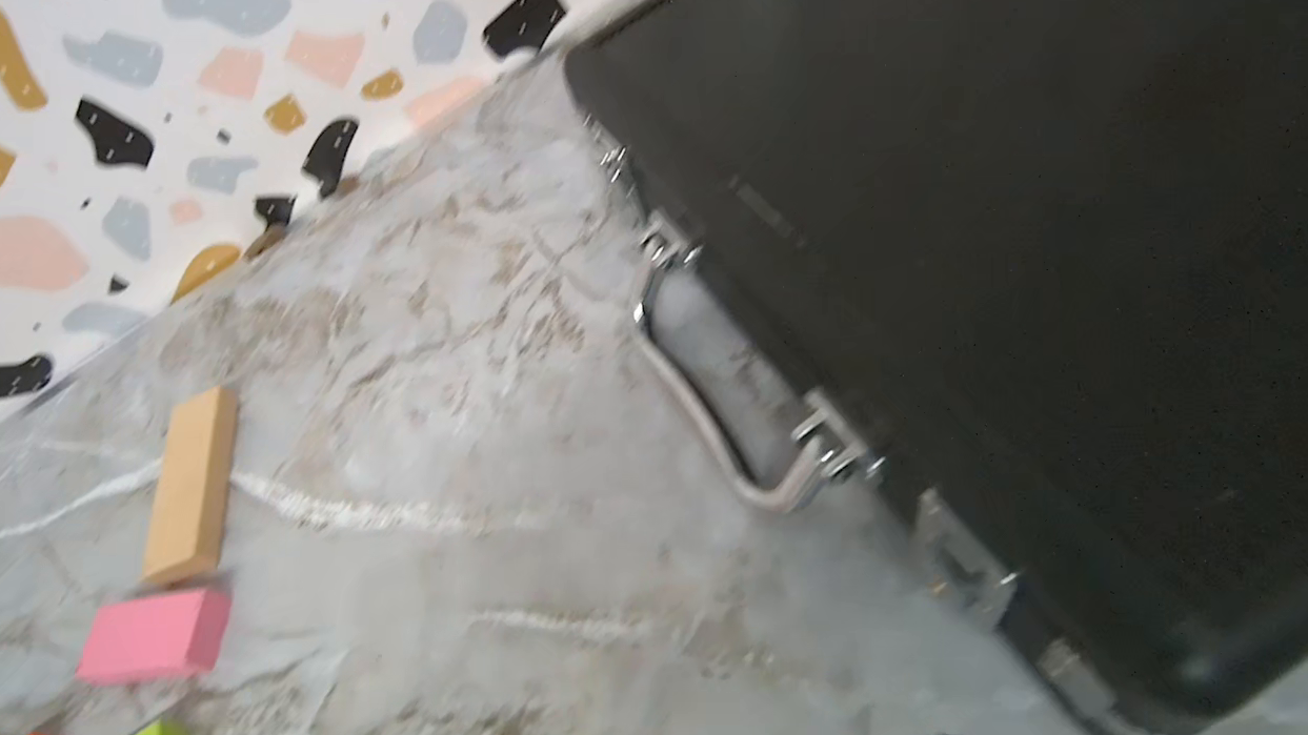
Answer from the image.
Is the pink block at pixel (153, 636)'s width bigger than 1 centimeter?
yes
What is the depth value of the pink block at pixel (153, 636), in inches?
It's about 11.3 inches away.
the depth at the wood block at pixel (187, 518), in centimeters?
The camera is 31.7 centimeters from the wood block at pixel (187, 518).
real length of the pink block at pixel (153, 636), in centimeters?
Looks like 6.1 centimeters.
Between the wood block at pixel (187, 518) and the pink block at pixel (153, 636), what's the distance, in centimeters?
4.9 centimeters
